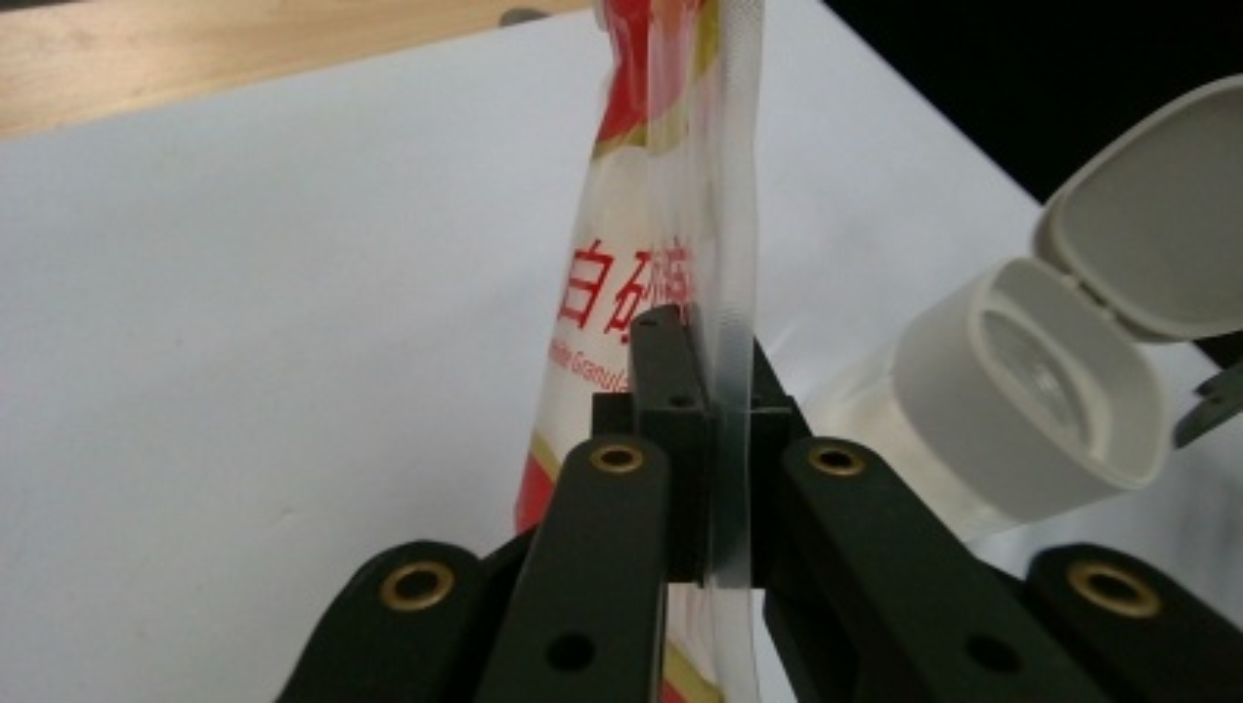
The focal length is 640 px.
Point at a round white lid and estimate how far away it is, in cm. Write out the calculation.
Location: (1141, 224)
Edge pixels: (1138, 124), (1138, 335)
Apparent span = 335 - 124 = 211 px
Real span ≈ 7.4 cm
Depth = focal length × real span / apparent span = 640 × 7.4 / 211 = 22.4 cm
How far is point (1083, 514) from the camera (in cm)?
32.2
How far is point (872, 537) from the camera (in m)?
0.06
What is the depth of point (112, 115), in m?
0.23
